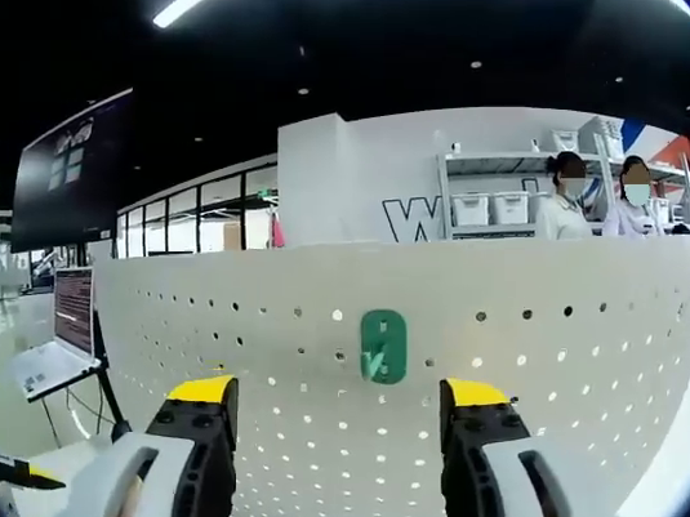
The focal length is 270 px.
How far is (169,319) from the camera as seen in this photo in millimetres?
211

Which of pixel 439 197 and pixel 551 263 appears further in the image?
pixel 439 197

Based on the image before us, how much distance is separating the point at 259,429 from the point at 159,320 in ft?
0.468

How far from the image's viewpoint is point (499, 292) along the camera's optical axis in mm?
121

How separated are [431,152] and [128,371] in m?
2.760

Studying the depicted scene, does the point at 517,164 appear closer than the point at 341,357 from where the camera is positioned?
No

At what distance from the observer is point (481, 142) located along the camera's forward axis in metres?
2.276

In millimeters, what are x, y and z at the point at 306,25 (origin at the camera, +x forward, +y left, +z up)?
(1530, 278, 1816)

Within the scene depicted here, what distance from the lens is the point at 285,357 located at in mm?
166

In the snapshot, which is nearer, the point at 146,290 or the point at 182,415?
the point at 182,415

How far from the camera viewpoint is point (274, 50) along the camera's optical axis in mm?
1789

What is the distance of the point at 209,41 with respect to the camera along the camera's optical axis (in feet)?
4.962

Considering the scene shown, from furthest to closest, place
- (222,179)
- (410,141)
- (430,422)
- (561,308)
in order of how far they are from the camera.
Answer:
1. (222,179)
2. (410,141)
3. (430,422)
4. (561,308)

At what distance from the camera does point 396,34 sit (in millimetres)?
1611

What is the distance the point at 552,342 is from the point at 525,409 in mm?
43

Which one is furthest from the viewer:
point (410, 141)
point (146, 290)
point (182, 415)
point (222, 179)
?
point (222, 179)

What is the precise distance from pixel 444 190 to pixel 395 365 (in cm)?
198.9

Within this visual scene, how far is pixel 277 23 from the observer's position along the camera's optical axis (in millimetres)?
1483

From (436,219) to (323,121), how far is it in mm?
1578

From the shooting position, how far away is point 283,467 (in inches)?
6.93

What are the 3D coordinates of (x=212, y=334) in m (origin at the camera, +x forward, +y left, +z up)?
(0.189, 0.103, -0.060)

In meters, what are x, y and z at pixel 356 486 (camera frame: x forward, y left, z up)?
(0.154, -0.011, -0.174)

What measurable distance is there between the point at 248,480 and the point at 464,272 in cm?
27.5
